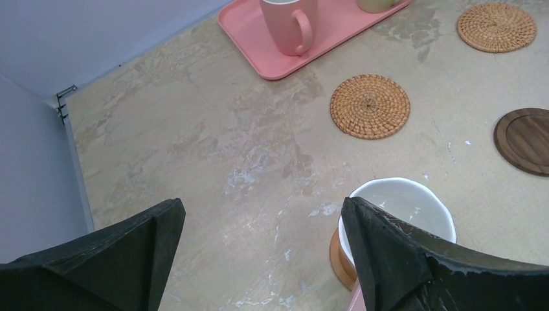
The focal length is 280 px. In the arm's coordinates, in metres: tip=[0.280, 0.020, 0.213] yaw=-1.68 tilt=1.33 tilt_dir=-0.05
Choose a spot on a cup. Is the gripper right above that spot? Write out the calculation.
Cup: pixel (291, 15)
Spot straight below the gripper: (306, 260)
Error right in the image ≈ 0.003 m
Error up in the image ≈ 0.295 m
Image right, in the arm's axes = (cos(yaw), sin(yaw)) = (cos(-1.68), sin(-1.68)) = (-0.109, -0.994)
Image up, in the arm's axes = (-sin(yaw), cos(yaw)) = (0.994, -0.109)
Move = error right × image right + error up × image up = 0.003 × (-0.109, -0.994) + 0.295 × (0.994, -0.109) = (0.293, -0.035) m
New position = tip + move = (0.280, 0.020) + (0.293, -0.035) = (0.573, -0.015) m
Length of the move = √(0.293² + (-0.035)²) = 0.295 m
Lined up (within 0.02 m)? 0.295 ≥ 0.02, so no
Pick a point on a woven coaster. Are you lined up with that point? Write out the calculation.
Woven coaster: pixel (370, 102)
Spot straight below the gripper: (306, 260)
Error right in the image ≈ 0.100 m
Error up in the image ≈ 0.206 m
Image right, in the arm's axes = (cos(yaw), sin(yaw)) = (cos(-1.68), sin(-1.68)) = (-0.109, -0.994)
Image up, in the arm's axes = (-sin(yaw), cos(yaw)) = (0.994, -0.109)
Move = error right × image right + error up × image up = 0.100 × (-0.109, -0.994) + 0.206 × (0.994, -0.109) = (0.194, -0.122) m
New position = tip + move = (0.280, 0.020) + (0.194, -0.122) = (0.474, -0.102) m
Length of the move = √(0.194² + (-0.122)²) = 0.229 m
Lined up (within 0.02 m)? 0.229 ≥ 0.02, so no
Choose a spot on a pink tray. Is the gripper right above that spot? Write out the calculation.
Pink tray: pixel (344, 21)
Spot straight below the gripper: (306, 260)
Error right in the image ≈ 0.082 m
Error up in the image ≈ 0.378 m
Image right, in the arm's axes = (cos(yaw), sin(yaw)) = (cos(-1.68), sin(-1.68)) = (-0.109, -0.994)
Image up, in the arm's axes = (-sin(yaw), cos(yaw)) = (0.994, -0.109)
Move = error right × image right + error up × image up = 0.082 × (-0.109, -0.994) + 0.378 × (0.994, -0.109) = (0.367, -0.123) m
New position = tip + move = (0.280, 0.020) + (0.367, -0.123) = (0.647, -0.103) m
Length of the move = √(0.367² + (-0.123)²) = 0.387 m
Lined up (within 0.02 m)? 0.387 ≥ 0.02, so no
